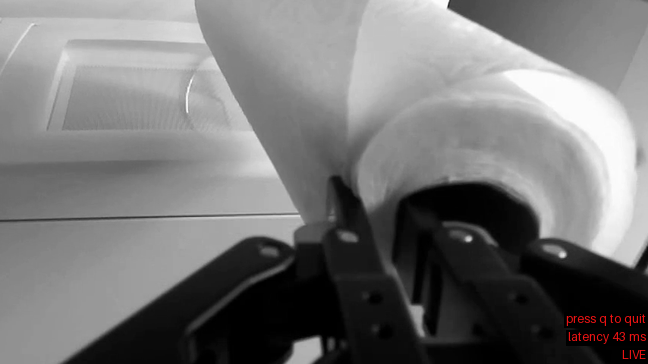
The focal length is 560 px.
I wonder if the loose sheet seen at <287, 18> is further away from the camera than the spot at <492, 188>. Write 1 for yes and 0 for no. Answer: 1
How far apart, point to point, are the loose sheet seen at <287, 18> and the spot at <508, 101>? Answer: About 0.085 m.
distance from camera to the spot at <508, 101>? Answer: About 0.144 m.
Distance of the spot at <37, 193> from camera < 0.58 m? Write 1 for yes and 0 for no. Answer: 1
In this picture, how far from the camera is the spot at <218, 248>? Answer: About 0.385 m.
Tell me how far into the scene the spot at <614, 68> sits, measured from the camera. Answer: About 0.894 m.
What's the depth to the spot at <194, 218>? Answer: About 0.366 m.
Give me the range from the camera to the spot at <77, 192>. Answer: About 0.333 m.
